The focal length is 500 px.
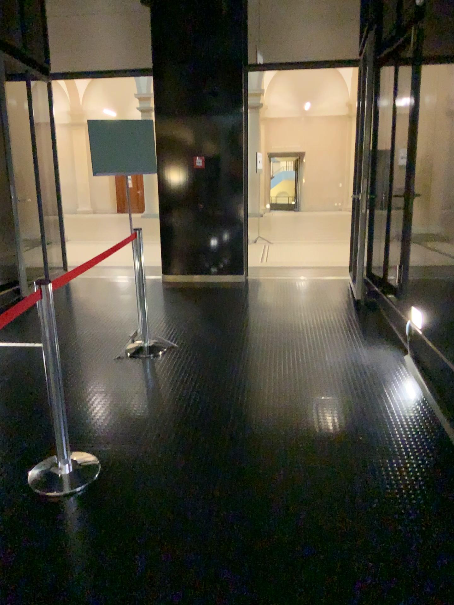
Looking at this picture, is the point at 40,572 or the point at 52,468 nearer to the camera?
the point at 40,572

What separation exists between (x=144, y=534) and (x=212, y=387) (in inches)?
53.4

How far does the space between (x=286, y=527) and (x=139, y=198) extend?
269 cm

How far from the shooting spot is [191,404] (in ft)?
10.5

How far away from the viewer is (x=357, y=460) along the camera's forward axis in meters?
2.58

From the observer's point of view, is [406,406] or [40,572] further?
[406,406]

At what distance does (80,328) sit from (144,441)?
63.5 inches

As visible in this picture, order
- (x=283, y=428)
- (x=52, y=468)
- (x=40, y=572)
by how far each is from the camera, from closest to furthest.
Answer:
(x=40, y=572) < (x=52, y=468) < (x=283, y=428)

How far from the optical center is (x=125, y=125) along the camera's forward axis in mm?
3846

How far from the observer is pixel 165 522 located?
2.19m

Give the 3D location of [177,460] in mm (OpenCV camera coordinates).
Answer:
(-256, 869, 2641)

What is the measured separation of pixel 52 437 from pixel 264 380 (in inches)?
59.6

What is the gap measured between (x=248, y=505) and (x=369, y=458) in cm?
72

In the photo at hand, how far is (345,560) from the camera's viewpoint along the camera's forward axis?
77.0 inches

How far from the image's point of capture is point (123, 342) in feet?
13.5

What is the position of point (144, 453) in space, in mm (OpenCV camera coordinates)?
(-439, 848, 2693)

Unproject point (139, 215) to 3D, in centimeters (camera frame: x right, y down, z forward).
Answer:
(-69, -64, 399)

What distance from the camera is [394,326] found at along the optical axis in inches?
159

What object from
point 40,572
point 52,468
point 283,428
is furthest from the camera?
point 283,428

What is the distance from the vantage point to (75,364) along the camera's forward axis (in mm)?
3734

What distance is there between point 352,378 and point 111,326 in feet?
6.51

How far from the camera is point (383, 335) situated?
13.6 ft
